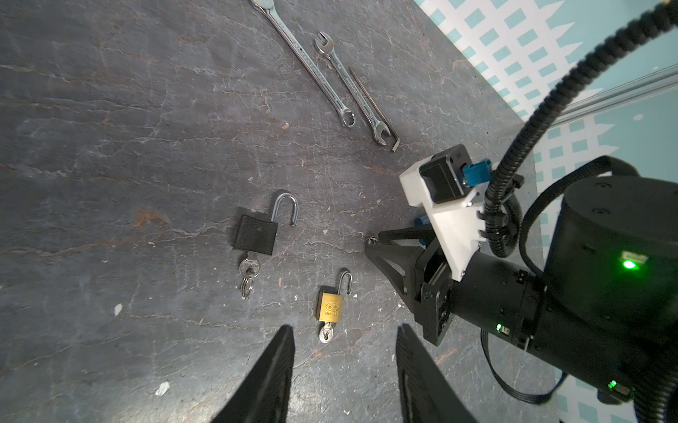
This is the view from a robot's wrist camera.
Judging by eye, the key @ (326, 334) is 233 mm from the camera.
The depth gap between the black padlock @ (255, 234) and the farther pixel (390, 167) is 126 mm.
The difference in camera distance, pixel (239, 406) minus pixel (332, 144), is -220 mm.
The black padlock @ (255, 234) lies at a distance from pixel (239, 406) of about 156 mm.
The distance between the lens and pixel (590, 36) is 492 mm.
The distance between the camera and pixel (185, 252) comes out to 182 mm.
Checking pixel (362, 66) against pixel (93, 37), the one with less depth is pixel (93, 37).
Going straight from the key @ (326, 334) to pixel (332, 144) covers 191 mm.
